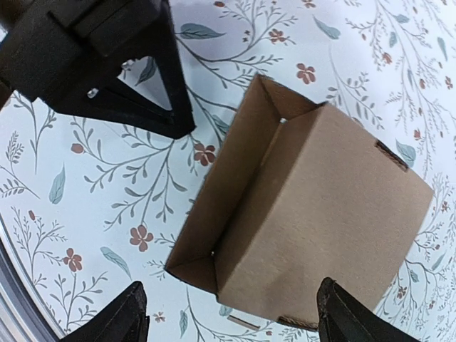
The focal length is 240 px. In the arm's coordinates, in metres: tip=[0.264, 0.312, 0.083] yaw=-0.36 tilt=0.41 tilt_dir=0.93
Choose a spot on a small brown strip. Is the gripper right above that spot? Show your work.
Small brown strip: pixel (235, 320)
Going straight down, the gripper lands at: (228, 280)
Offset right in the picture: about 0.012 m
Offset up in the picture: about -0.072 m
Picture right, in the arm's axes = (cos(yaw), sin(yaw)) = (cos(-0.36), sin(-0.36)) = (0.936, -0.352)
Picture up, in the arm's axes = (-sin(yaw), cos(yaw)) = (0.352, 0.936)
Move = offset right * picture right + offset up * picture up = 0.012 * (0.936, -0.352) + (-0.072) * (0.352, 0.936) = (-0.014, -0.072) m
Goal = tip + move = (0.264, 0.312) + (-0.014, -0.072) = (0.250, 0.240) m
Distance to move = sqrt((-0.014)^2 + (-0.072)^2) = 0.073 m
Lined up (within 0.02 m)? 0.073 >= 0.02, so no
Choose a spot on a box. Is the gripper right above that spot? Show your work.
Box: pixel (306, 201)
Going straight down, the gripper lands at: (228, 280)
Offset right in the picture: about 0.038 m
Offset up in the picture: about 0.037 m
Picture right, in the arm's axes = (cos(yaw), sin(yaw)) = (cos(-0.36), sin(-0.36)) = (0.936, -0.352)
Picture up, in the arm's axes = (-sin(yaw), cos(yaw)) = (0.352, 0.936)
Move = offset right * picture right + offset up * picture up = 0.038 * (0.936, -0.352) + 0.037 * (0.352, 0.936) = (0.049, 0.021) m
Goal = tip + move = (0.264, 0.312) + (0.049, 0.021) = (0.313, 0.333) m
Distance to move = sqrt(0.049^2 + 0.021^2) = 0.053 m
Lined up (within 0.02 m)? 0.053 >= 0.02, so no
